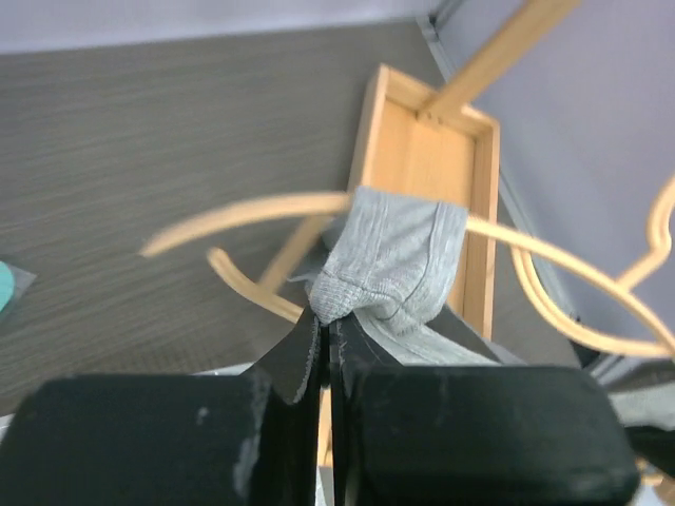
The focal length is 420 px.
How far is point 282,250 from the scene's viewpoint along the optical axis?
0.562 m

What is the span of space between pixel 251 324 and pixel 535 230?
1.911 ft

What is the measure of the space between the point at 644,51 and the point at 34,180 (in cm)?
82.1

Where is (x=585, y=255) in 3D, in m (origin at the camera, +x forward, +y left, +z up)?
(0.760, -0.458, -0.001)

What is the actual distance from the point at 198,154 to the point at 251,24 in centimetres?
24.2

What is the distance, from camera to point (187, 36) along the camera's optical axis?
23.45 inches

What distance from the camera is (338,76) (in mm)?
682

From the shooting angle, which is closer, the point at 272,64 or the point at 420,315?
the point at 420,315

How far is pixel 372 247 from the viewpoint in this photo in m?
0.141

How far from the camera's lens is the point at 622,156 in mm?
653

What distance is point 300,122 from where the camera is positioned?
2.062 ft

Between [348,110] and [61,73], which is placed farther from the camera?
[348,110]

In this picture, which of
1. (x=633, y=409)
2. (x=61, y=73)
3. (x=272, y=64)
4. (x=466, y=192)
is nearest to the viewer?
(x=633, y=409)

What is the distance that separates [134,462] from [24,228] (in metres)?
0.543

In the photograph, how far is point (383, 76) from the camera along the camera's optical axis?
0.643 metres

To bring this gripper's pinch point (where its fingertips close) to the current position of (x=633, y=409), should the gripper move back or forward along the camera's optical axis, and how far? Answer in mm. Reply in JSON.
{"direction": "forward", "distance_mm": 118}

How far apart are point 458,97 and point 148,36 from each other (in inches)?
18.10

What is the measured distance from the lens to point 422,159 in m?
0.690

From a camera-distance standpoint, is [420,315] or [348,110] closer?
[420,315]

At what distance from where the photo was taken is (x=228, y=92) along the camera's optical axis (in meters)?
0.597

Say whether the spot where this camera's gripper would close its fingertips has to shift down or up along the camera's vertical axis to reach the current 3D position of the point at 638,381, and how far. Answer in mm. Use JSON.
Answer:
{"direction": "down", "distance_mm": 63}

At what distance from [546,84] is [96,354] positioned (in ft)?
2.597

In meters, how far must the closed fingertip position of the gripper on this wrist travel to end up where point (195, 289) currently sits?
0.397

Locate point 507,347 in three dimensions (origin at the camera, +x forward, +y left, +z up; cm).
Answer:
(66.4, -27.3, -14.8)

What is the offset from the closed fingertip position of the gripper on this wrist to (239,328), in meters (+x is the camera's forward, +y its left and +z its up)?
(0.365, 0.119, -0.073)

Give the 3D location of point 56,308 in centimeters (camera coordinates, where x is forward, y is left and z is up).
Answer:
(44.7, 30.8, -5.8)

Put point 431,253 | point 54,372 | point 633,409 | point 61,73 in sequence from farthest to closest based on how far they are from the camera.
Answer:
point 61,73
point 54,372
point 633,409
point 431,253
